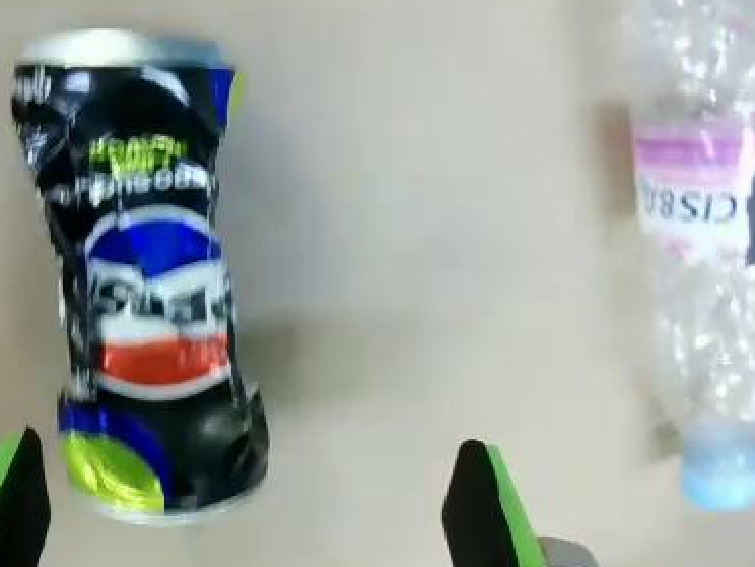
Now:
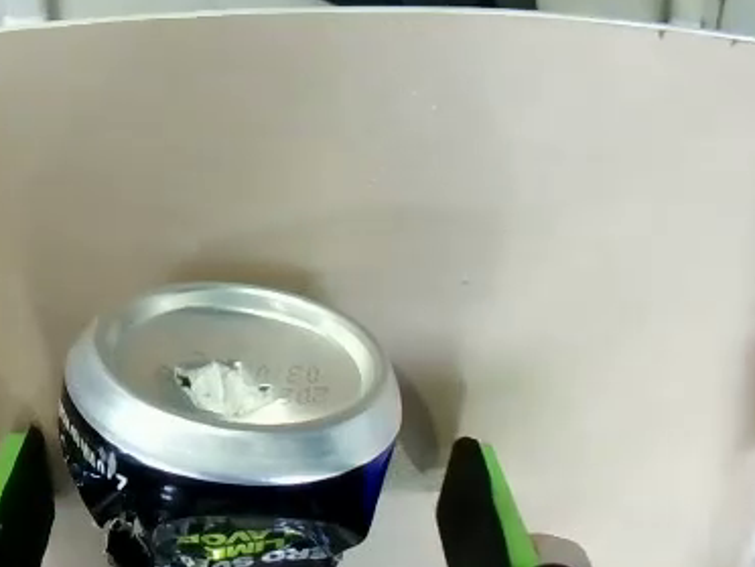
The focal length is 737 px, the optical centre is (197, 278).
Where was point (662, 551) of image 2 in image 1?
[563, 323]
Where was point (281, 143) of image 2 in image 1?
out of view
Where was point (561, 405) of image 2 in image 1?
[416, 152]
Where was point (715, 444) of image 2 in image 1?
[578, 205]
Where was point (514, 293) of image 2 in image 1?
[353, 55]
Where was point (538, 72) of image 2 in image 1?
out of view
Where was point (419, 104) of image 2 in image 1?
out of view
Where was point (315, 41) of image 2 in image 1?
out of view
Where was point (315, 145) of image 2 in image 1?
out of view
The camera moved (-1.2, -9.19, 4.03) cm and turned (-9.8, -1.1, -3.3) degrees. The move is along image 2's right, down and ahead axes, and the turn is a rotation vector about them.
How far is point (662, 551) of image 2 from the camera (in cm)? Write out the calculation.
In image 1: (563, 323)
Lens distortion: too large to triangulate
Depth by eye ≈ 16.8 cm
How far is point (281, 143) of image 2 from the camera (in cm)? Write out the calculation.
In image 1: out of view, so can't triangulate
Depth by eye ≈ 12.4 cm
